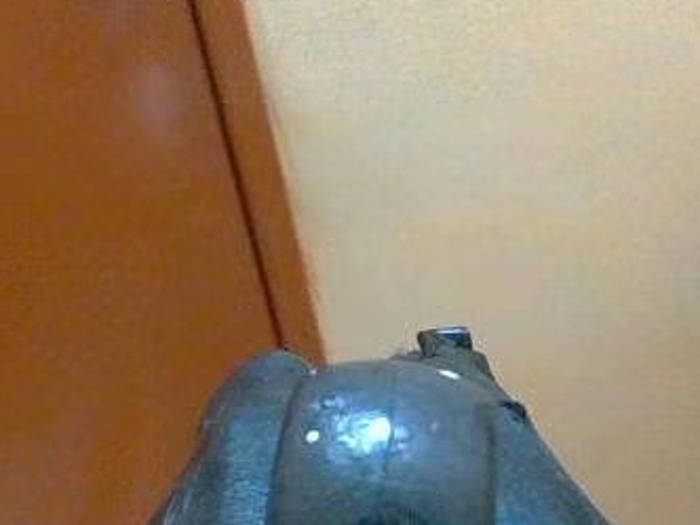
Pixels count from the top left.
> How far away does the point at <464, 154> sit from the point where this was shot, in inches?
27 inches
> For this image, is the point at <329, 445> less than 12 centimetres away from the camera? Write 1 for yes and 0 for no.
1
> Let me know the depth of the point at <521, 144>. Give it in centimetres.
68 centimetres
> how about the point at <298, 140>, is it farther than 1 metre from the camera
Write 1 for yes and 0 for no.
0
